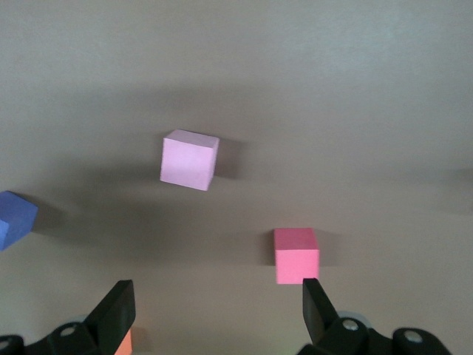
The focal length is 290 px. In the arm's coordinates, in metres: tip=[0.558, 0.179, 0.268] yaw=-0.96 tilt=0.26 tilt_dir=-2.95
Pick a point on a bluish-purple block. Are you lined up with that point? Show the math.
Bluish-purple block: at (15, 220)
Where the gripper would land: (248, 154)
Gap right in the picture ≈ -0.353 m
Gap up in the picture ≈ -0.093 m
Picture right, in the arm's axes = (cos(yaw), sin(yaw)) = (cos(-0.96), sin(-0.96)) = (0.574, -0.819)
Picture up, in the arm's axes = (-sin(yaw), cos(yaw)) = (0.819, 0.574)
Move = gap right × picture right + gap up × picture up = -0.353 × (0.574, -0.819) + (-0.093) × (0.819, 0.574) = (-0.279, 0.236) m
Target = tip + move = (0.558, 0.179) + (-0.279, 0.236) = (0.279, 0.415) m
Length of the move = √((-0.279)² + 0.236²) = 0.365 m
Lined up (within 0.02 m)? 0.365 ≥ 0.02, so no
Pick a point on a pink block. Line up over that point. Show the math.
Pink block: at (190, 159)
Where the gripper would land: (248, 154)
Gap right in the picture ≈ -0.070 m
Gap up in the picture ≈ 0.010 m
Picture right, in the arm's axes = (cos(yaw), sin(yaw)) = (cos(-0.96), sin(-0.96)) = (0.574, -0.819)
Picture up, in the arm's axes = (-sin(yaw), cos(yaw)) = (0.819, 0.574)
Move = gap right × picture right + gap up × picture up = -0.070 × (0.574, -0.819) + 0.010 × (0.819, 0.574) = (-0.032, 0.063) m
Target = tip + move = (0.558, 0.179) + (-0.032, 0.063) = (0.526, 0.242) m
Length of the move = √((-0.032)² + 0.063²) = 0.071 m
Already lined up (within 0.02 m)? 0.071 ≥ 0.02, so no
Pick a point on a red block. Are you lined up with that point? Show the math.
Red block: at (296, 255)
Where the gripper would land: (248, 154)
Gap right in the picture ≈ 0.071 m
Gap up in the picture ≈ -0.130 m
Picture right, in the arm's axes = (cos(yaw), sin(yaw)) = (cos(-0.96), sin(-0.96)) = (0.574, -0.819)
Picture up, in the arm's axes = (-sin(yaw), cos(yaw)) = (0.819, 0.574)
Move = gap right × picture right + gap up × picture up = 0.071 × (0.574, -0.819) + (-0.130) × (0.819, 0.574) = (-0.066, -0.133) m
Target = tip + move = (0.558, 0.179) + (-0.066, -0.133) = (0.492, 0.046) m
Length of the move = √((-0.066)² + (-0.133)²) = 0.148 m
Lined up (within 0.02 m)? 0.148 ≥ 0.02, so no
